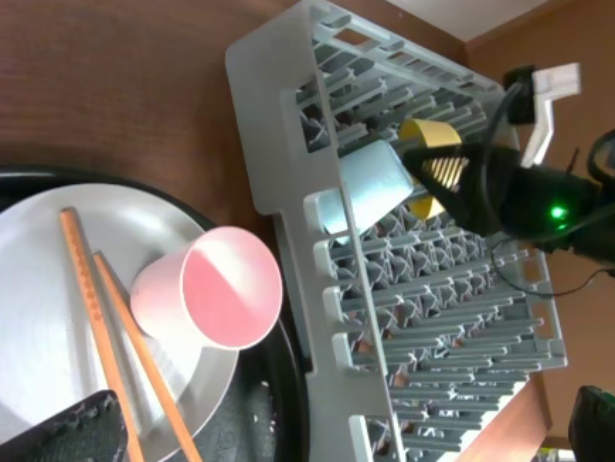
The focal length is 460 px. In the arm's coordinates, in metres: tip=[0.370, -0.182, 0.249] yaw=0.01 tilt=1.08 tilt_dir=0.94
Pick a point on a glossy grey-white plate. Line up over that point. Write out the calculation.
Glossy grey-white plate: pixel (12, 343)
Spot straight below the gripper: (7, 403)
Offset right in the image ≈ -0.005 m
Offset up in the image ≈ 0.032 m
Image right, in the arm's axes = (cos(yaw), sin(yaw)) = (cos(0.01), sin(0.01)) = (1.000, 0.010)
Image up, in the arm's axes = (-sin(yaw), cos(yaw)) = (-0.010, 1.000)
Move = offset right · image right + offset up · image up = -0.005 · (1.000, 0.010) + 0.032 · (-0.010, 1.000) = (-0.005, 0.032) m
New position = tip + move = (0.370, -0.182) + (-0.005, 0.032) = (0.365, -0.150) m
Length of the move = √((-0.005)² + 0.032²) = 0.032 m
Lined up before moving (within 0.02 m)? 0.032 ≥ 0.02, so no
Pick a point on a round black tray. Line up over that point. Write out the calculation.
Round black tray: pixel (254, 435)
Spot straight below the gripper: (7, 403)
Offset right in the image ≈ 0.179 m
Offset up in the image ≈ -0.023 m
Image right, in the arm's axes = (cos(yaw), sin(yaw)) = (cos(0.01), sin(0.01)) = (1.000, 0.010)
Image up, in the arm's axes = (-sin(yaw), cos(yaw)) = (-0.010, 1.000)
Move = offset right · image right + offset up · image up = 0.179 · (1.000, 0.010) + (-0.023) · (-0.010, 1.000) = (0.179, -0.021) m
New position = tip + move = (0.370, -0.182) + (0.179, -0.021) = (0.549, -0.203) m
Length of the move = √(0.179² + (-0.021)²) = 0.180 m
Lined up before moving (within 0.02 m)? 0.180 ≥ 0.02, so no
